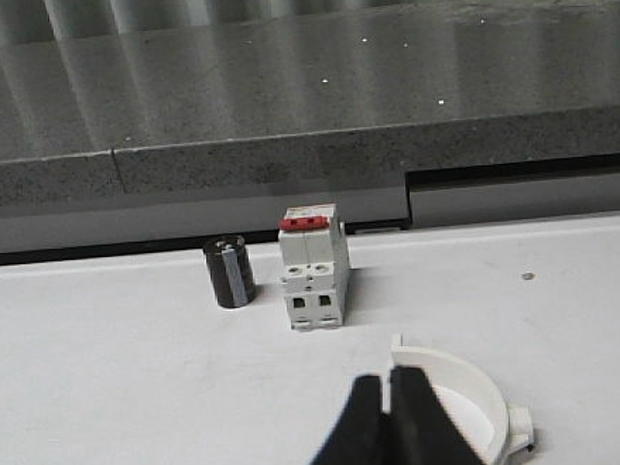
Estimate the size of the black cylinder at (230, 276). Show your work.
Real span ~ 5.0 cm
Edge pixels: (221, 238), (238, 305)
Span in the image = sqrt((238 - 221)**2 + (305 - 238)**2) = 69 px
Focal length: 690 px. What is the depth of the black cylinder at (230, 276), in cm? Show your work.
Depth = focal length * real span / span in the image = 690 * 5.0 / 69 = 50.0 cm
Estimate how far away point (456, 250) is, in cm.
54.7
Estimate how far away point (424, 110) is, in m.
0.560
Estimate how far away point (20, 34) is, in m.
1.132
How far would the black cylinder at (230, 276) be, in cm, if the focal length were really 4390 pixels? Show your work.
Depth = focal length * real span / span in the image = 4390 * 5.0 / 69 = 318.1 cm
